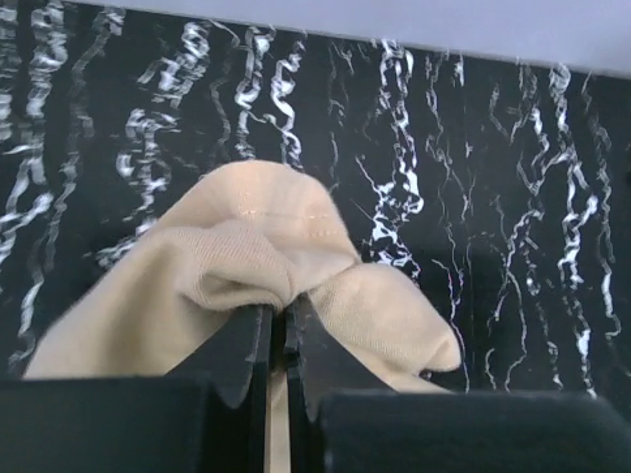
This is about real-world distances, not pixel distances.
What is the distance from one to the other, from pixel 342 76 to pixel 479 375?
0.361 meters

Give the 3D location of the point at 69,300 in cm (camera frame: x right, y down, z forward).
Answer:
(-23.5, 6.1, 47.2)

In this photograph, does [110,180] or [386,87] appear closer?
[110,180]

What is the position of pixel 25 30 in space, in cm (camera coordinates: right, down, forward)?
(-31.9, -22.7, 53.5)

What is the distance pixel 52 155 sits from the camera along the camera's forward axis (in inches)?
19.88

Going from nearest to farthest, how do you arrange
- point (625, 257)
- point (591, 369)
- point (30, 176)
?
point (30, 176), point (591, 369), point (625, 257)

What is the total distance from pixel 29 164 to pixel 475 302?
0.483 meters

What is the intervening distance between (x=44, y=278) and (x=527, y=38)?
23.41 inches

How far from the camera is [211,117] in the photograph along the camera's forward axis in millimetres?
548

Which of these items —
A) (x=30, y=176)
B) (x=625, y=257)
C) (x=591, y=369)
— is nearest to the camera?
(x=30, y=176)

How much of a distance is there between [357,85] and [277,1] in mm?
129

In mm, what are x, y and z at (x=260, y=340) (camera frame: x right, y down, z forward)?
(-11, 20, 97)

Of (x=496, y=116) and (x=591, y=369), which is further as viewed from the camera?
(x=496, y=116)

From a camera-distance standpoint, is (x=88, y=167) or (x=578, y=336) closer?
(x=88, y=167)

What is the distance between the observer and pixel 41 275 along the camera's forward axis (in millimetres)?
473

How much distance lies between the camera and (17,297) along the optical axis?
46.4 cm

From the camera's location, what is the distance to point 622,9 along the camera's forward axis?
556 mm

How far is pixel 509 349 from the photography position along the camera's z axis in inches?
21.27

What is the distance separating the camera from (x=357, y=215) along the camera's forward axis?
1.800 feet

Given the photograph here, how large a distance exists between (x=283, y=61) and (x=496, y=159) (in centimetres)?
27.1

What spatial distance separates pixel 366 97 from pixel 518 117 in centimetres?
18.7

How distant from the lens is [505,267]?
564 mm

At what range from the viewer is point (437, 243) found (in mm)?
557
